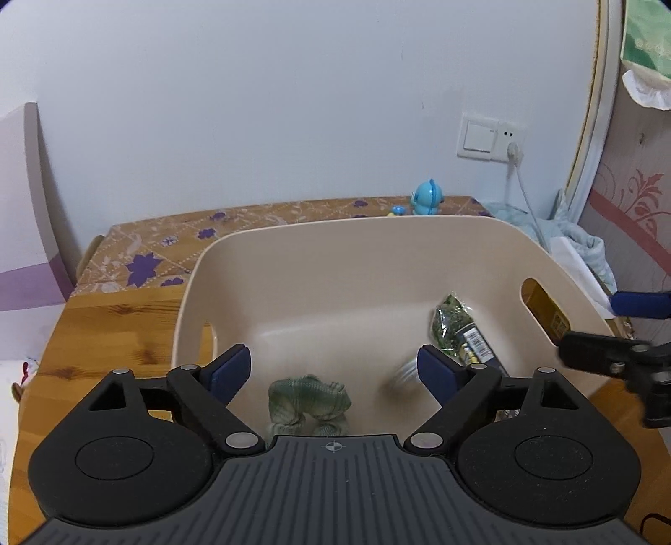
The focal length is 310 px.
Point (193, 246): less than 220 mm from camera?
no

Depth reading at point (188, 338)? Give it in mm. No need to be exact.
Maybe 175 mm.

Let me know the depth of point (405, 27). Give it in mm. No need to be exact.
Looks like 383 mm.

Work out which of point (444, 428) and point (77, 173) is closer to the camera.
Pretty sure it's point (444, 428).

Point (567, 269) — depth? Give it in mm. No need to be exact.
Around 294 mm.

